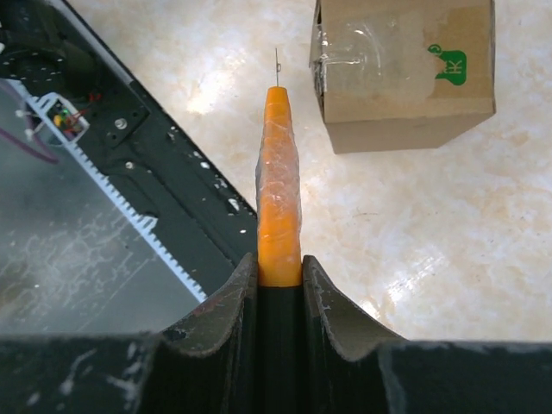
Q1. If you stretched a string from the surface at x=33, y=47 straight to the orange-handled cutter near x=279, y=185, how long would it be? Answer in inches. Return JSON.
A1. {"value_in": 13.7}

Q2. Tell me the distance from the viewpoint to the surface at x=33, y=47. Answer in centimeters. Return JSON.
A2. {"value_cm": 36.0}

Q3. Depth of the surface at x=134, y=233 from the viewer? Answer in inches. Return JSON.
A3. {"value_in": 19.4}

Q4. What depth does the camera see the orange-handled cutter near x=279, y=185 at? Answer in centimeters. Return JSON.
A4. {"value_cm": 14.2}

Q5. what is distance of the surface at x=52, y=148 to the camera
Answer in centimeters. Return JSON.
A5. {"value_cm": 51.4}

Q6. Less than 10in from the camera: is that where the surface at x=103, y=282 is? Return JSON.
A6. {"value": false}

